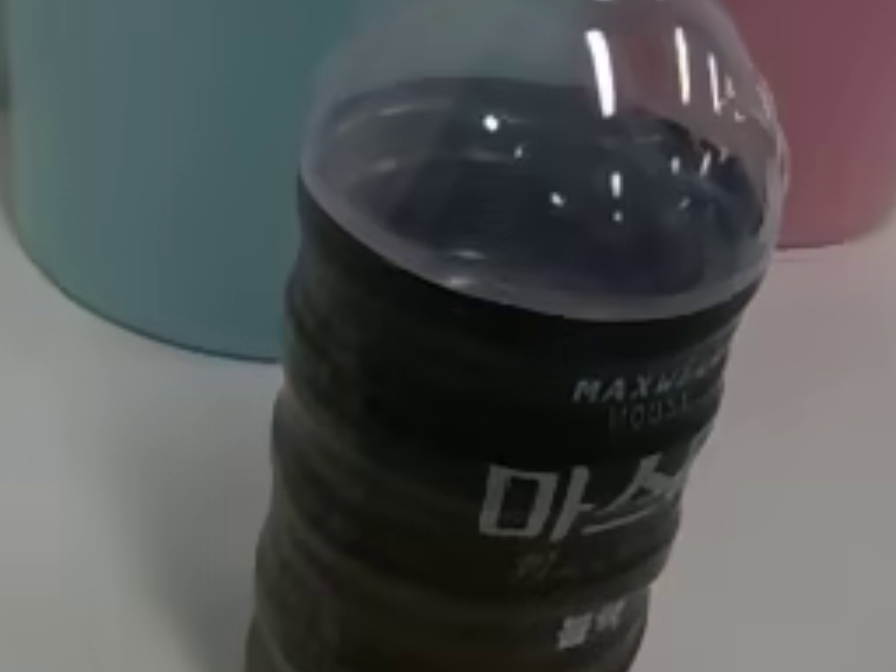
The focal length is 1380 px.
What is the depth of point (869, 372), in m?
0.385
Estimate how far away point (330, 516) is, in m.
0.204
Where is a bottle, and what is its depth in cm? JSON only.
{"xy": [530, 239], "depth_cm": 17.2}
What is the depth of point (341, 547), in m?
0.205
